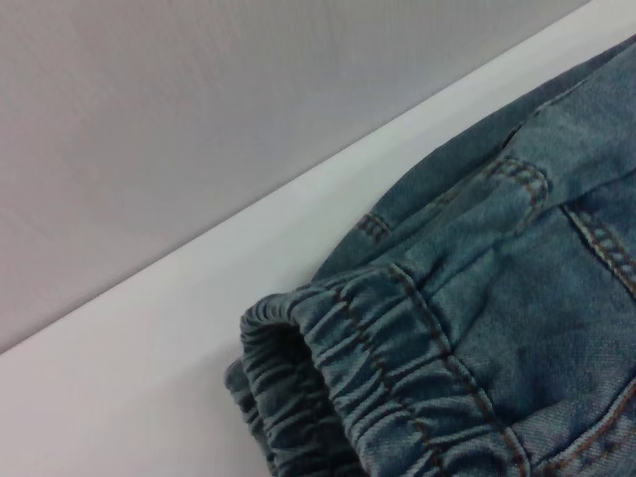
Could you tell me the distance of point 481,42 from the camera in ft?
0.98

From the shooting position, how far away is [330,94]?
0.894 feet

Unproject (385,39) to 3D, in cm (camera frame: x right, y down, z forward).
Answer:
(3.2, -8.7, 26.2)

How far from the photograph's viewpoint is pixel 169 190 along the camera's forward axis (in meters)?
0.27

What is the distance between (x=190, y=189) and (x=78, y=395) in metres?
0.11

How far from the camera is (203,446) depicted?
10.50 inches

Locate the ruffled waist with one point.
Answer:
[348, 369]

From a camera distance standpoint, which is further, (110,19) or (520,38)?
(520,38)

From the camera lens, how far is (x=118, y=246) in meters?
0.29

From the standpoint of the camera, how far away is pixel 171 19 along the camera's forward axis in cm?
21.3

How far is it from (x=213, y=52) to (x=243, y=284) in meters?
0.12

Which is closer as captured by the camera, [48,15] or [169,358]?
[48,15]

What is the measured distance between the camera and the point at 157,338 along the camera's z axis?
0.972 ft

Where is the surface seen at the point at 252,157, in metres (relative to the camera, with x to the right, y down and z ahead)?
(-0.027, -0.040, 0.282)

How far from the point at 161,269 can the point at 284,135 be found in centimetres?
9.6

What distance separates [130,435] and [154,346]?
0.04 m

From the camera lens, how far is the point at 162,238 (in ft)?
0.97

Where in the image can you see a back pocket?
(596,249)
